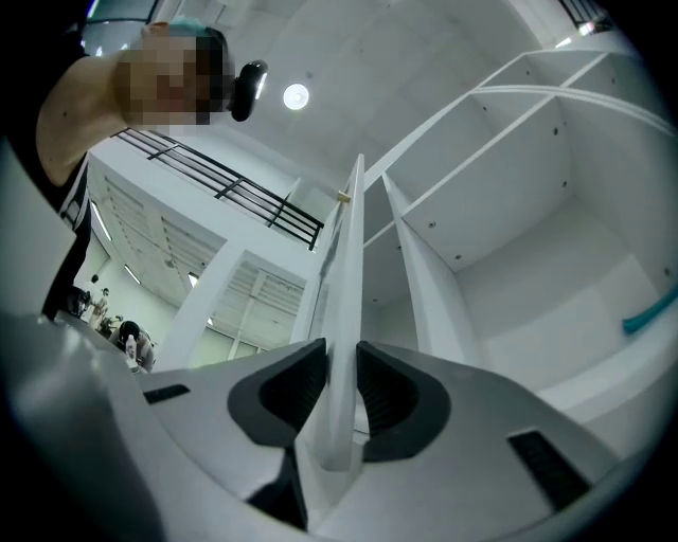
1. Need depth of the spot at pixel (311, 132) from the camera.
approximately 320.1 cm
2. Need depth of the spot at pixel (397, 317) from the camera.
approximately 47.4 cm
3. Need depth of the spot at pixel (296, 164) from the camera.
approximately 340.8 cm
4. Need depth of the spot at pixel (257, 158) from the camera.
approximately 323.0 cm
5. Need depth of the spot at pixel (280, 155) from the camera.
approximately 329.1 cm
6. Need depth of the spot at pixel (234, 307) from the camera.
approximately 313.8 cm
